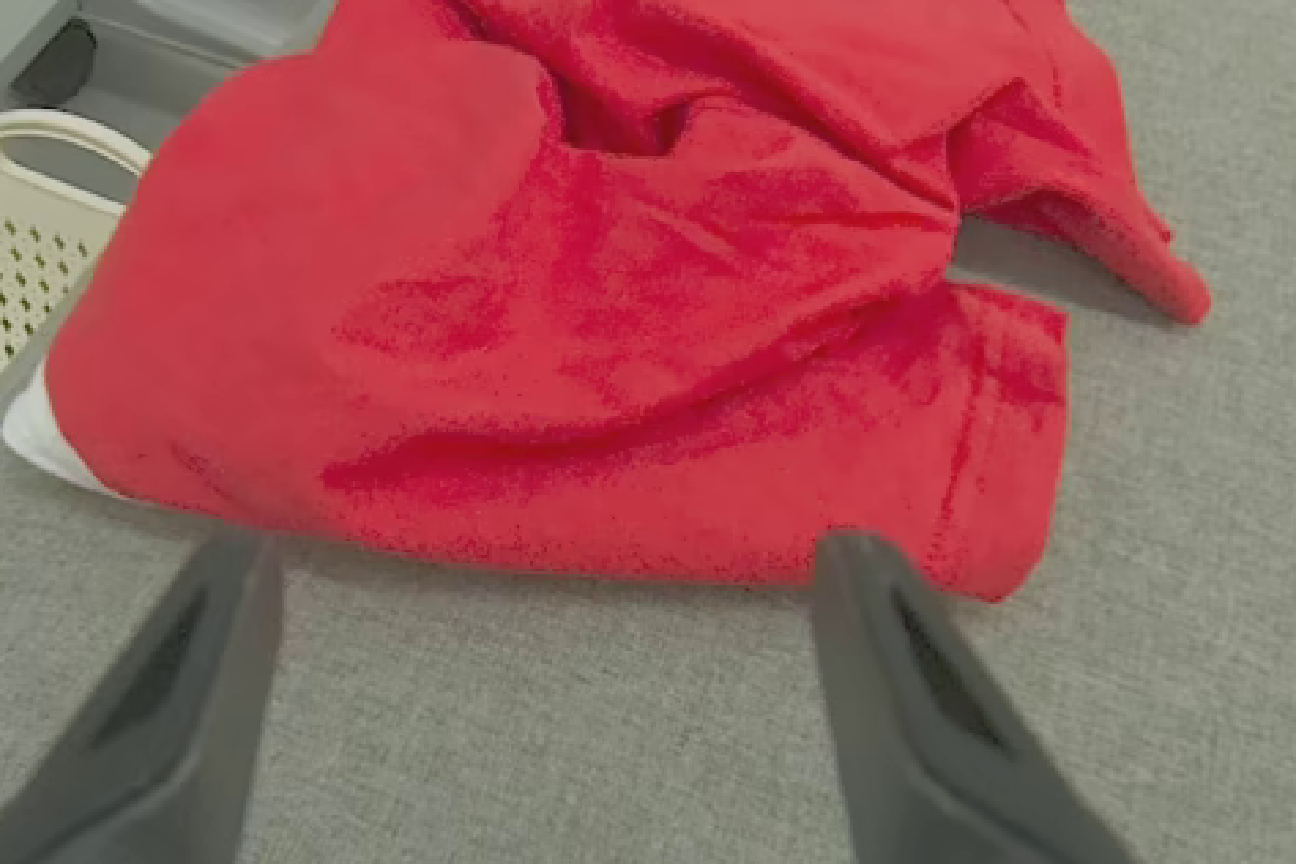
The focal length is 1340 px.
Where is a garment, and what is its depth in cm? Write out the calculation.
Location: (529, 313)
Endpoints: (223, 86), (1063, 400)
Apparent size = √((1063 − 223)² + (400 − 86)²) = 897 px
True size ≈ 17.7 cm
Distance from the camera = focal length × true size ÷ apparent size = 1340 × 17.7 ÷ 897 = 26.4 cm
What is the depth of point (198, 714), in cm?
8.3
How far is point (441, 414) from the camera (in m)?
0.230
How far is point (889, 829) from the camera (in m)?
0.084
